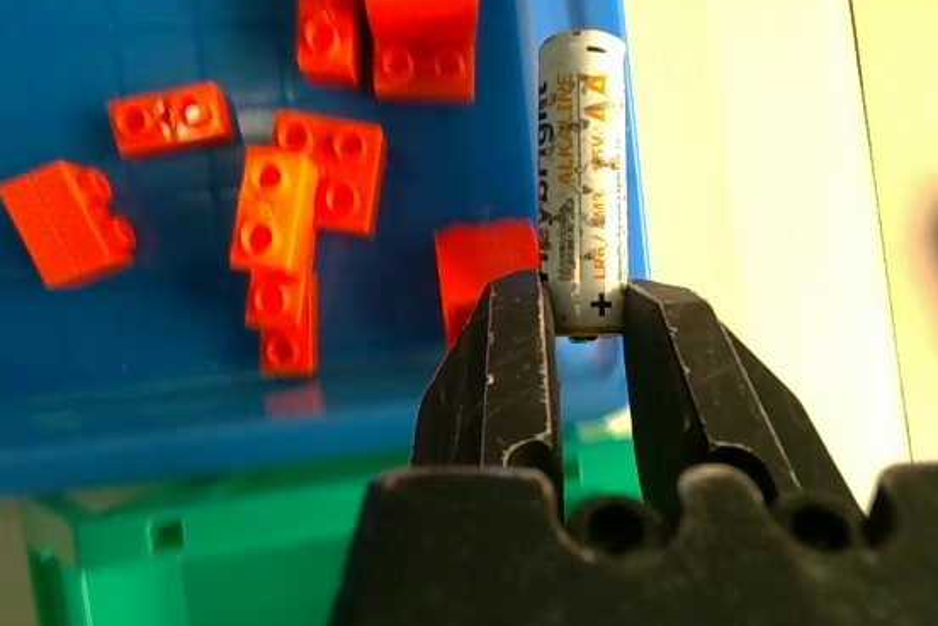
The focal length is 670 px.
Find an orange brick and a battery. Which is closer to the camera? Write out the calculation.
Orange brick: pixel (274, 227), depth ≈ 17.7 cm
Battery: pixel (583, 85), depth ≈ 10.9 cm
Comparison: 10.9 < 17.7
Answer: battery
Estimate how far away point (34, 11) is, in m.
0.199
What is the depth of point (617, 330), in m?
0.107
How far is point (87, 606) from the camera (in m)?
0.151
